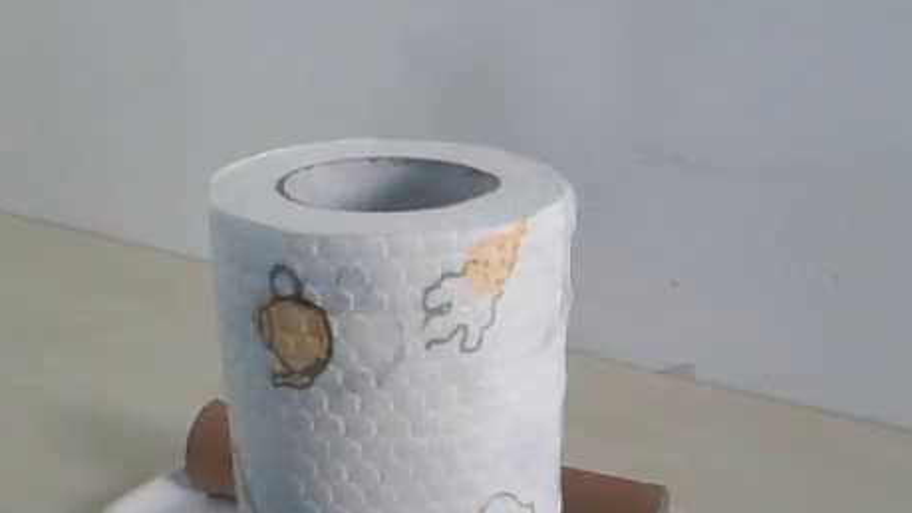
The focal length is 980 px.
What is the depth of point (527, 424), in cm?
21.0
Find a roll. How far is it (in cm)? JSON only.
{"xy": [394, 291], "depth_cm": 18.5}
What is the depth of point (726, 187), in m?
0.62
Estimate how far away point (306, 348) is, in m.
0.19
